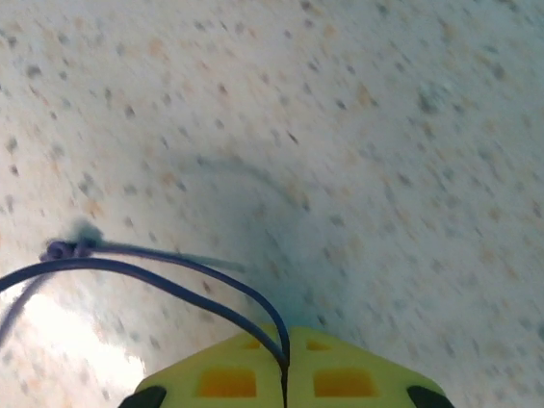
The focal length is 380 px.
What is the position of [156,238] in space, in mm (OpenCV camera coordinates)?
(-29, 9, 95)

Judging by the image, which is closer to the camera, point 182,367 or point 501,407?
point 182,367

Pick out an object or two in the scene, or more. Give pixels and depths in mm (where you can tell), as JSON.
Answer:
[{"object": "thin dark purple wire", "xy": [62, 251]}, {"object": "pinched dark cable", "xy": [165, 281]}, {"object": "speckled table", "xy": [403, 115], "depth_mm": 97}]

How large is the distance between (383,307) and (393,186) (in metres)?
0.03

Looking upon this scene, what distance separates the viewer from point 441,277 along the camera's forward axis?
100mm

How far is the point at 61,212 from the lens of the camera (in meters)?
0.09

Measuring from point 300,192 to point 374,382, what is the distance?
0.05m

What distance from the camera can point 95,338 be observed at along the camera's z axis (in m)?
0.10

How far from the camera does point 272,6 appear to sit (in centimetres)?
9.4

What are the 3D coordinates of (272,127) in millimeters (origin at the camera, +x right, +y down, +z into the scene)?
(0, -19, 95)

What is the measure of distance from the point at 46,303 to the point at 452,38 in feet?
0.41

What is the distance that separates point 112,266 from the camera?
0.305 feet

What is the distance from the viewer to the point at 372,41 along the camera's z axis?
0.314 ft

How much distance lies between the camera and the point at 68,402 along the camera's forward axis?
0.10m

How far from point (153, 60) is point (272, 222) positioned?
0.05m

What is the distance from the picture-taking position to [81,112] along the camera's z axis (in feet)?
0.30

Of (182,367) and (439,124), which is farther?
(439,124)
